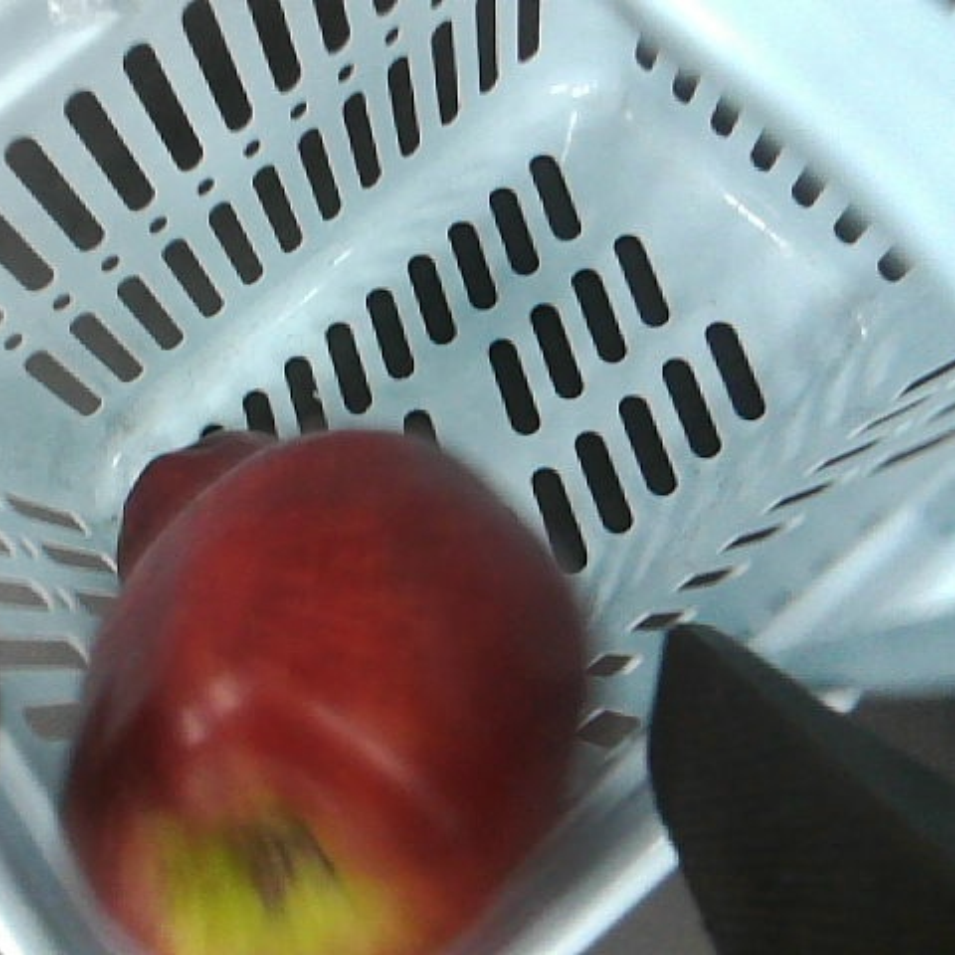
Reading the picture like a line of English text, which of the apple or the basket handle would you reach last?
the basket handle
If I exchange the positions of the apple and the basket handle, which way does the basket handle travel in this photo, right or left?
left
